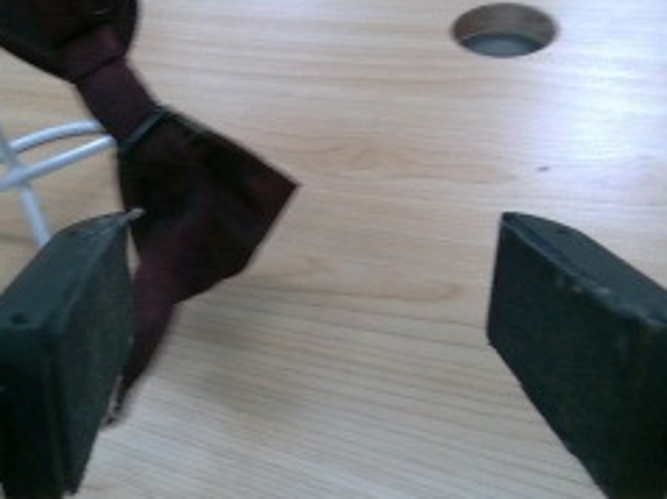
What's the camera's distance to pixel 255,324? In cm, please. 20.5
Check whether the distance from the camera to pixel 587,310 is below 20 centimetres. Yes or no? yes
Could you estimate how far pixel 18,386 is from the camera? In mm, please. 66
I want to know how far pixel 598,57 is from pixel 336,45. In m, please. 0.120
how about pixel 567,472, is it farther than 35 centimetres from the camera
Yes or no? no
